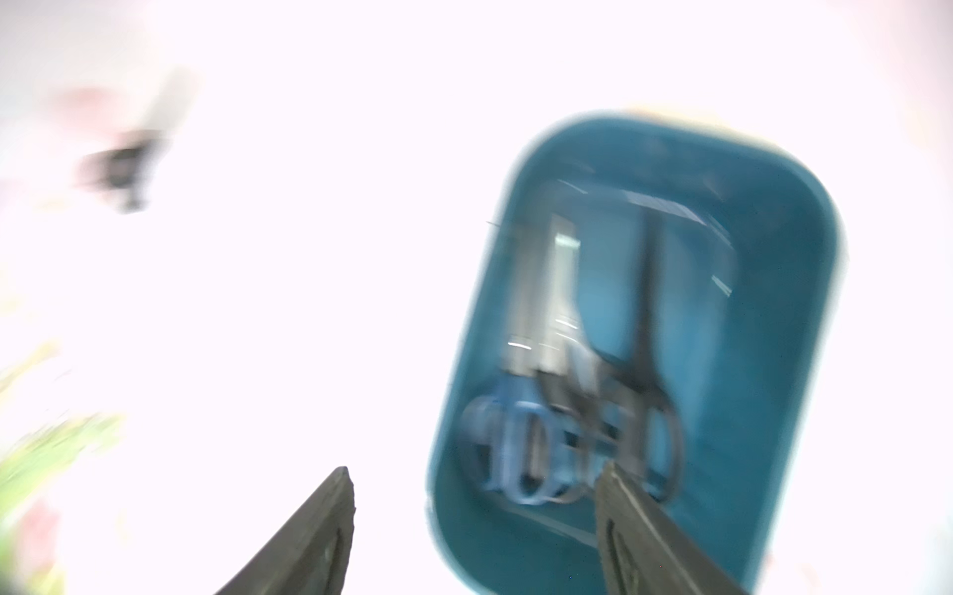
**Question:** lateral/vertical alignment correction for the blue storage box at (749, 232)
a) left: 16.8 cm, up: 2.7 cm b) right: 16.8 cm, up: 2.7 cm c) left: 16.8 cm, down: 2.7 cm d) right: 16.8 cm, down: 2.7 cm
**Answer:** b)

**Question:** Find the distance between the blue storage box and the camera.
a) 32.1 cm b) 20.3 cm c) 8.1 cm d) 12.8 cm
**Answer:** b)

